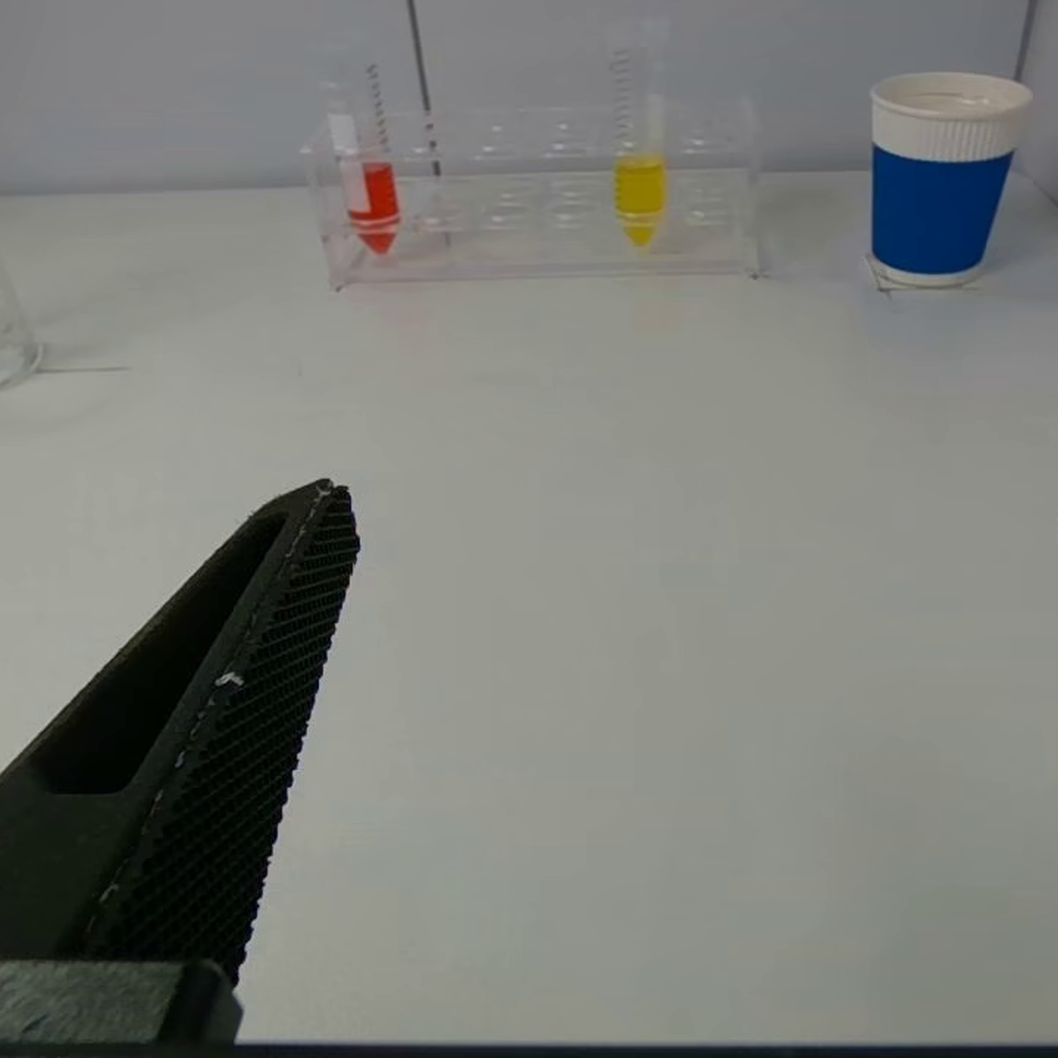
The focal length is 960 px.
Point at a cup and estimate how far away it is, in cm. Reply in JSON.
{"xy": [949, 115], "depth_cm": 43.9}
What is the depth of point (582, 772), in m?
0.264
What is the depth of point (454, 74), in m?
0.635
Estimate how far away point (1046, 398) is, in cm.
41.4
